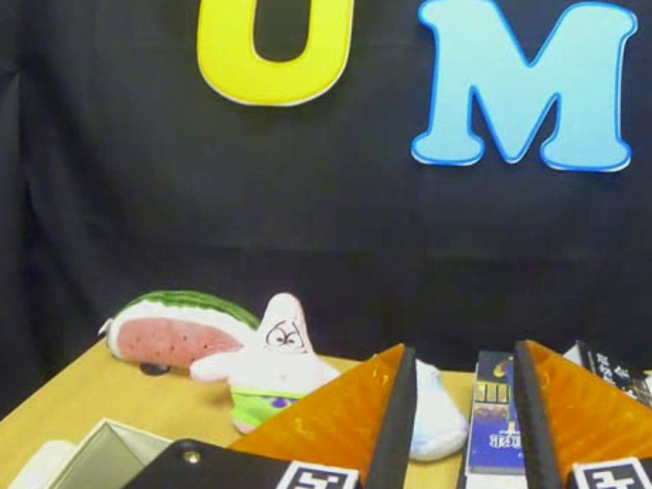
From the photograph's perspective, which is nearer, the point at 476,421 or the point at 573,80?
the point at 476,421

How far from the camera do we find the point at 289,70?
2.420ft

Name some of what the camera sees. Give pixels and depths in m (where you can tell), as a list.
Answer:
- pale box (98, 474)
- pink star-shaped plush (272, 363): 0.593 m
- watermelon plush (176, 332): 0.686 m

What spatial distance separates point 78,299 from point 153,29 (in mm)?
740

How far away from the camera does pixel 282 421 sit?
0.378 feet

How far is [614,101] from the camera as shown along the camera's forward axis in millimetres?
604

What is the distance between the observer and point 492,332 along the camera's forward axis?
0.796 m

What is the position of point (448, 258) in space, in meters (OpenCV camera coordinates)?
(0.204, 0.030, 0.767)

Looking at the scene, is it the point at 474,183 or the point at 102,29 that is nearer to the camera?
the point at 474,183

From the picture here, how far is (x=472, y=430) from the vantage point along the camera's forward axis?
0.459m

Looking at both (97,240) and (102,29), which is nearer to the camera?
(102,29)

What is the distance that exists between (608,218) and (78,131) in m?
1.058

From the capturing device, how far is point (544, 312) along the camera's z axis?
0.761 meters

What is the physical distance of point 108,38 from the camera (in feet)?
2.627

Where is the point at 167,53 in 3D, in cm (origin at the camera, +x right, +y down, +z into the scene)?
(-32.2, -38.4, 77.8)

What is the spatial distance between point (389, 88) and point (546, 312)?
1.729ft

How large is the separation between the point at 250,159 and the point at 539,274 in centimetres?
55.1

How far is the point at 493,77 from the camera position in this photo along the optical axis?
649 millimetres
